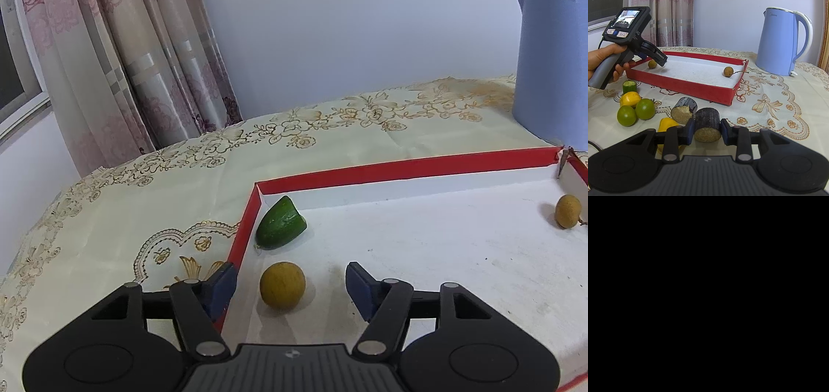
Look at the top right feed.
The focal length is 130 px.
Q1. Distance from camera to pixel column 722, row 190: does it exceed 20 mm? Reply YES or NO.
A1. YES

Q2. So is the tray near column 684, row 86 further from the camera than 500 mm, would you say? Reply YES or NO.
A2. NO

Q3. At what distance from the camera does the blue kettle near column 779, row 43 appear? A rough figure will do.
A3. The z-distance from the camera to the blue kettle near column 779, row 43 is 338 mm.

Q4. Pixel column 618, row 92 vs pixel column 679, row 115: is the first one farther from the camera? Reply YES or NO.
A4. YES

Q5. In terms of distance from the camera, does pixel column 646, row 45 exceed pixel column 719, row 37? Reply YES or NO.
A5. NO

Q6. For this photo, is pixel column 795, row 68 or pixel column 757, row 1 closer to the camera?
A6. Pixel column 795, row 68 and pixel column 757, row 1 differ in depth, and the closer of them is pixel column 795, row 68.

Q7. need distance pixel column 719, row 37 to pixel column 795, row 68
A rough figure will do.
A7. The distance separating pixel column 719, row 37 and pixel column 795, row 68 is roughly 898 mm.

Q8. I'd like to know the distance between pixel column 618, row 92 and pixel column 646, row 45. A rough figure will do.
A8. The distance of pixel column 618, row 92 from pixel column 646, row 45 is about 138 mm.

